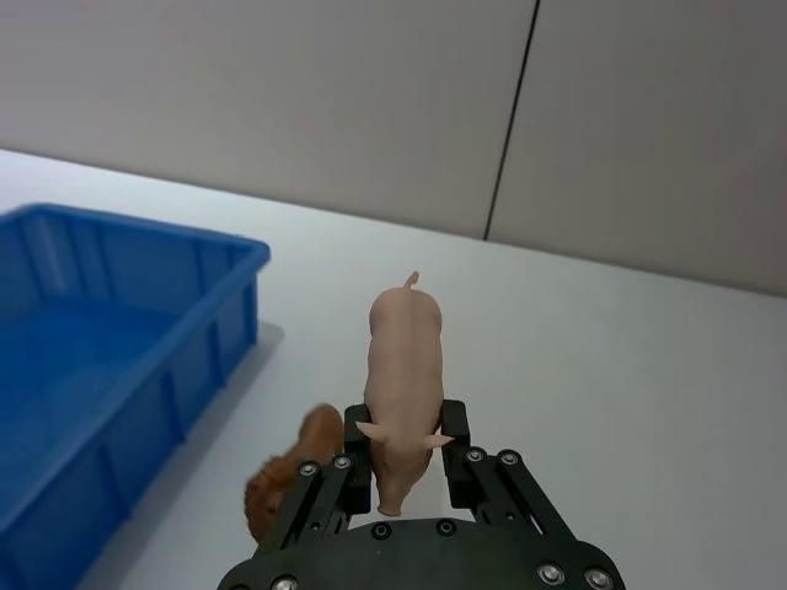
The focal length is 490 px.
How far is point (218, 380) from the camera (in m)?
0.306
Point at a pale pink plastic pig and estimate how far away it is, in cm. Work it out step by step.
Location: (402, 396)
Opposite edges: (364, 398), (441, 391)
Size in the image = sqrt((441 - 364)**2 + (398 - 391)**2) = 77 px
Physical size ~ 2.7 cm
Depth = focal length * physical size / size in the image = 490 * 2.7 / 77 = 17.2 cm
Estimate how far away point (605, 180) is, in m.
0.504
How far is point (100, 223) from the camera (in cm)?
33.7
